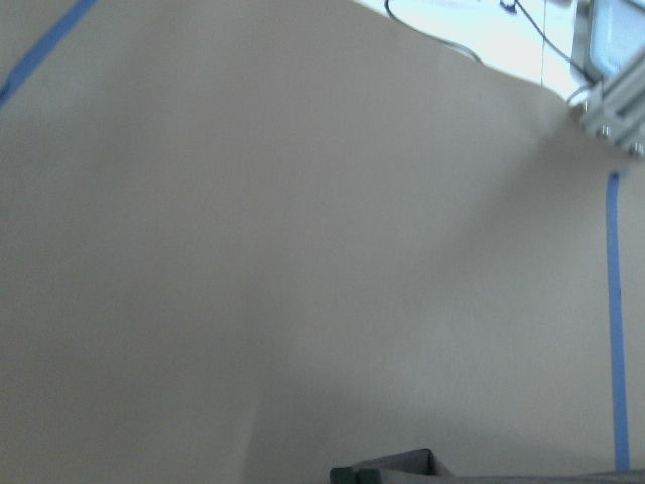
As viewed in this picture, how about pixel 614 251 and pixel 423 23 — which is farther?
pixel 423 23

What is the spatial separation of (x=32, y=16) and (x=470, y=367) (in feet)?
1.109

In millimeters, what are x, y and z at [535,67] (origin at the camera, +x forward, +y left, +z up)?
(599, -272, 228)

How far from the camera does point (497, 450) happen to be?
0.816 ft

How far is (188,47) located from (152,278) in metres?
0.166

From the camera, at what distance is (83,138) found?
26.2cm

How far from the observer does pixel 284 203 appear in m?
0.281

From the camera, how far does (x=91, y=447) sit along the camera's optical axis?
0.655 ft

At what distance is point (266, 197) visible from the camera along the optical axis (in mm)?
279

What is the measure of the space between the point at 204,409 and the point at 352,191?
0.156 meters

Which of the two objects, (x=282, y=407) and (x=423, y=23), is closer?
(x=282, y=407)

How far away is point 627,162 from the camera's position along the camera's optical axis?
0.389 m

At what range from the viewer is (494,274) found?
0.987 feet

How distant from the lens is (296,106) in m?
0.317

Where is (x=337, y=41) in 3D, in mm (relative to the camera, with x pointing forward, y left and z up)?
(356, -11, 154)

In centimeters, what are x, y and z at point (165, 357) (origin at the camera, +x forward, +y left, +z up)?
(22.4, 7.5, -5.4)

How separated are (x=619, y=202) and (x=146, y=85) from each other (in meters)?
0.355

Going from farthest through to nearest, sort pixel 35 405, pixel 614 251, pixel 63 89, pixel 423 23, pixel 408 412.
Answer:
pixel 423 23, pixel 614 251, pixel 63 89, pixel 408 412, pixel 35 405

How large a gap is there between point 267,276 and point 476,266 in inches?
5.32

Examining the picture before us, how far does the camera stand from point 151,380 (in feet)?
0.714

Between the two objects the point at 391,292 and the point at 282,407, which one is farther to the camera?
the point at 391,292

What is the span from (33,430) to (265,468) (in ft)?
0.329

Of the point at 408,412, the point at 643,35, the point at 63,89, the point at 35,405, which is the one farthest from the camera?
the point at 643,35
